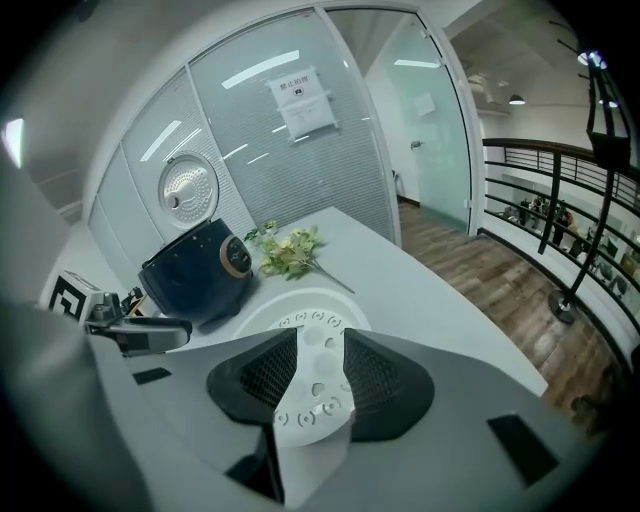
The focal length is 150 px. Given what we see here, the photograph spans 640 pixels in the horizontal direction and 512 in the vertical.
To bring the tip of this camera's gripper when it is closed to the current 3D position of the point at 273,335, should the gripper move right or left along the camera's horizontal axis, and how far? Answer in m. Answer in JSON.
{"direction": "left", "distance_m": 0.023}

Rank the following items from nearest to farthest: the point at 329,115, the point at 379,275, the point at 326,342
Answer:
the point at 326,342 < the point at 379,275 < the point at 329,115

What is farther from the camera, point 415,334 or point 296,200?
point 296,200

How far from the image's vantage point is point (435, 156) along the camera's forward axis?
127.7cm

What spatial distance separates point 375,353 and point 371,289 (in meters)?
0.21

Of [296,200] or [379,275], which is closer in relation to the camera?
[379,275]

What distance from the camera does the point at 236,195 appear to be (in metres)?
1.03

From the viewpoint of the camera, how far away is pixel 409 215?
206.1 cm

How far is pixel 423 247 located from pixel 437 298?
1508 millimetres

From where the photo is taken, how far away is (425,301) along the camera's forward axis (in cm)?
19.8

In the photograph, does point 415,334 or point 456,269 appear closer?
point 415,334

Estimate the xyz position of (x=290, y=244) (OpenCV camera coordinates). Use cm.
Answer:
(-7.6, -2.8, 40.4)

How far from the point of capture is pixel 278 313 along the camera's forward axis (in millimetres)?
265

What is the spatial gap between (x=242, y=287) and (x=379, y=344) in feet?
1.19

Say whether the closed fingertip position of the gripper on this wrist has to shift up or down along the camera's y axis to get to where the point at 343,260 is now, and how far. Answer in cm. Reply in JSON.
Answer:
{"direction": "up", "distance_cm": 3.9}

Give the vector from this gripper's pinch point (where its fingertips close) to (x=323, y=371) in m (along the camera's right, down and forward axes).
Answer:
(0.014, 0.097, 0.059)

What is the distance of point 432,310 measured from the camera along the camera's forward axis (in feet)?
0.59

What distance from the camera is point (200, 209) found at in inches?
16.45

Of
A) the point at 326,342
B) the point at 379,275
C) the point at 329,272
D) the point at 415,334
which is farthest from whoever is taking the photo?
the point at 329,272

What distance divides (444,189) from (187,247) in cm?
220.3

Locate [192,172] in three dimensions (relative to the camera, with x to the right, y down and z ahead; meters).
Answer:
(-0.406, -0.266, 0.366)

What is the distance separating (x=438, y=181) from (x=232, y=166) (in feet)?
7.04

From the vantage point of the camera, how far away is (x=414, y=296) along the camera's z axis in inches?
8.43

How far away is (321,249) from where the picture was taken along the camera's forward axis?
464 mm

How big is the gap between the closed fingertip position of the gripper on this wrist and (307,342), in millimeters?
132

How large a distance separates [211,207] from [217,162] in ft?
2.70

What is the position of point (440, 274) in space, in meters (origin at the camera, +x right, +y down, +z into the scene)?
(1.009, 0.163, 1.043)
